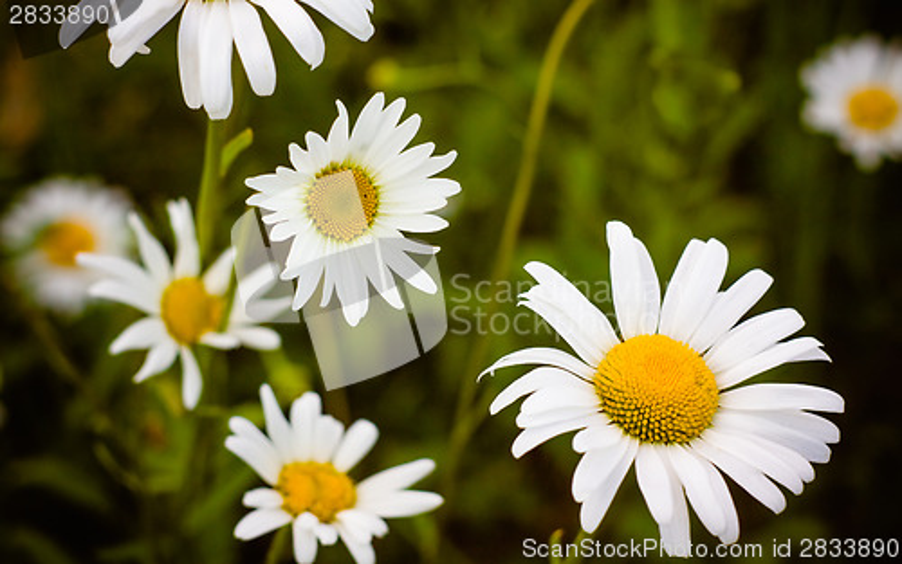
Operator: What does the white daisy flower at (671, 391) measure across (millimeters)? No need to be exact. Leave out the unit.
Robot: 47
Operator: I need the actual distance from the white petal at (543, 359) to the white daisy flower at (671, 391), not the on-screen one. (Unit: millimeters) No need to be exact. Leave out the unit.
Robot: 19
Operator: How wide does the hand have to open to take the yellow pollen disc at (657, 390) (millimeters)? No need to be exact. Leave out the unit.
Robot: 17
